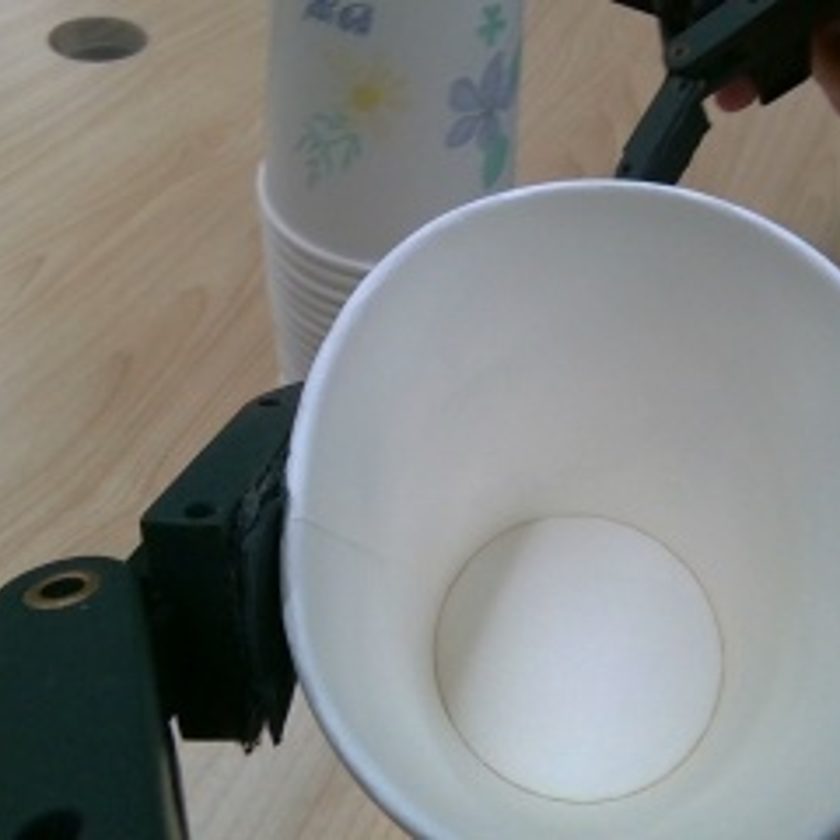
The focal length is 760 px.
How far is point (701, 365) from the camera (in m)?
0.096
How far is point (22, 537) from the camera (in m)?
0.234
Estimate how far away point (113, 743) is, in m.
0.050
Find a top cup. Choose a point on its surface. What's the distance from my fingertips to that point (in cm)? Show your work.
Where the fingertips would meet: pixel (575, 471), depth ~ 11.4 cm
Top cup: pixel (393, 75), depth ~ 16.0 cm
Ahead = object depth - fingertip depth = 16.0 - 11.4 = 4.6 cm
Right of the fingertips ~ -3.4 cm
Down from the fingertips ~ -8.0 cm
Total distance = sqrt(ahead**2 + right**2 + down**2) = sqrt(4.6**2 + (-3.4)**2 + (-8.0)**2) = 9.8 cm
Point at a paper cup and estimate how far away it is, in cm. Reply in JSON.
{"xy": [621, 565], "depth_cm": 11.9}
